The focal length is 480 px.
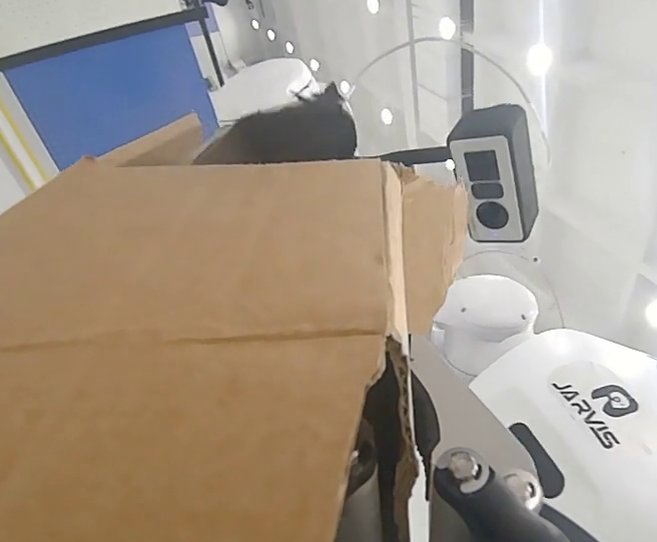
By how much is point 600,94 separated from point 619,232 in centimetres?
131.0

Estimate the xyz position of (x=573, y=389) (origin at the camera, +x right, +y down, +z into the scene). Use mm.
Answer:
(193, 91, 347)

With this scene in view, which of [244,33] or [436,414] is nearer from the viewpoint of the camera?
[436,414]

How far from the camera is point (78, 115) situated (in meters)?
2.895

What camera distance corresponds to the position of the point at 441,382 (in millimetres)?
107

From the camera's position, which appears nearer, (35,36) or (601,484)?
(601,484)

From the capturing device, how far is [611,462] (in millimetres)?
295

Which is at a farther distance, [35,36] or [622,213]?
[622,213]

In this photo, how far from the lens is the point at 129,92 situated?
2.890 meters

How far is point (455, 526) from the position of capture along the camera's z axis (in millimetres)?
79

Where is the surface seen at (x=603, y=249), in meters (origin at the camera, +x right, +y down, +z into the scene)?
(2.817, -0.252, 4.649)

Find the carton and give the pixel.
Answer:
[93, 429]

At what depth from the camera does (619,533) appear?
27.4 centimetres

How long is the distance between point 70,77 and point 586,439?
3.105 metres

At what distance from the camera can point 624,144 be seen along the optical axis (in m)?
4.219

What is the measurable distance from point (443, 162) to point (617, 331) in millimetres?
5377

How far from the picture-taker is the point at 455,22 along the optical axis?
208.05 inches

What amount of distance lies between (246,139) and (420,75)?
635.3cm
